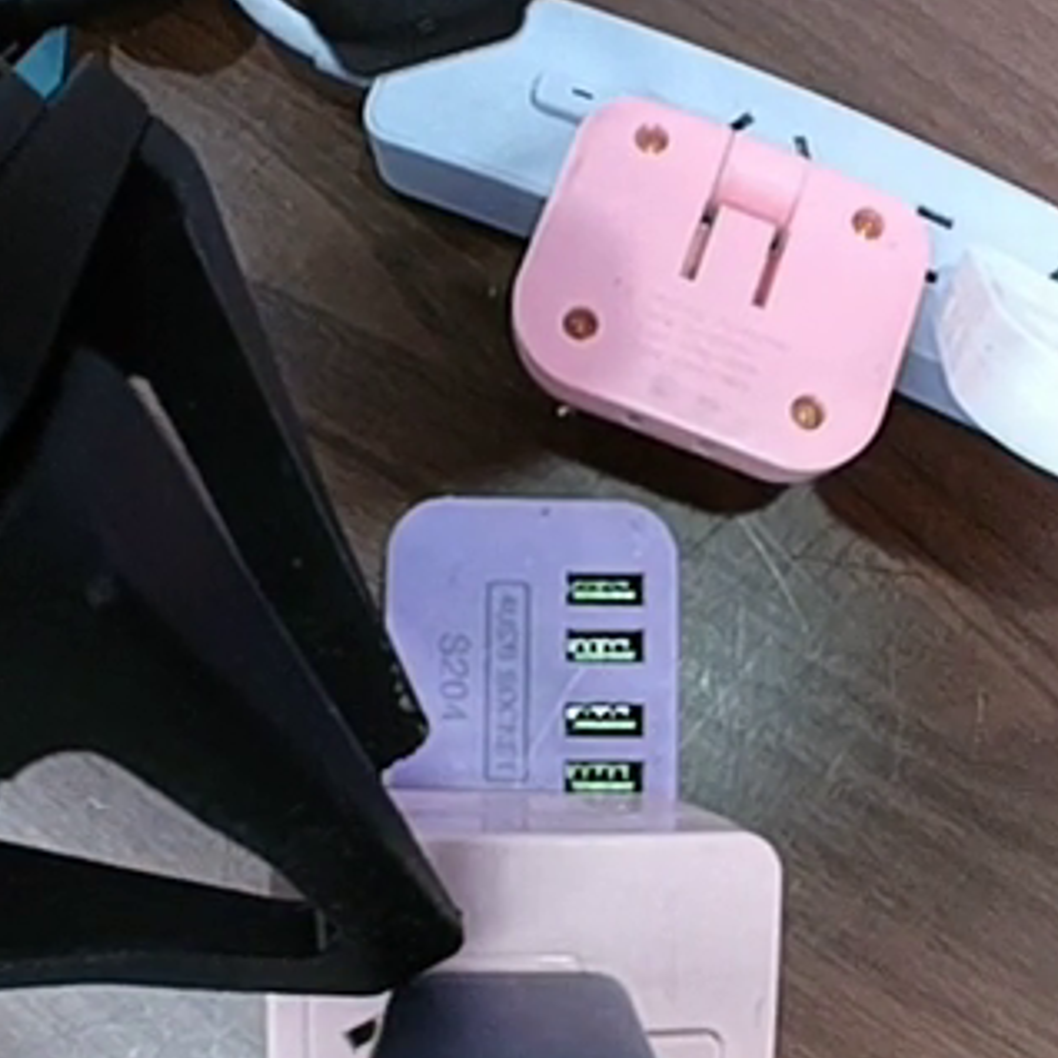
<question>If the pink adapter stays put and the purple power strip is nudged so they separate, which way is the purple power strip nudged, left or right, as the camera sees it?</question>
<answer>Left</answer>
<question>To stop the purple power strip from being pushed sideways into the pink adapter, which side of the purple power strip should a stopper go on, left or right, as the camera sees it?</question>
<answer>Right</answer>
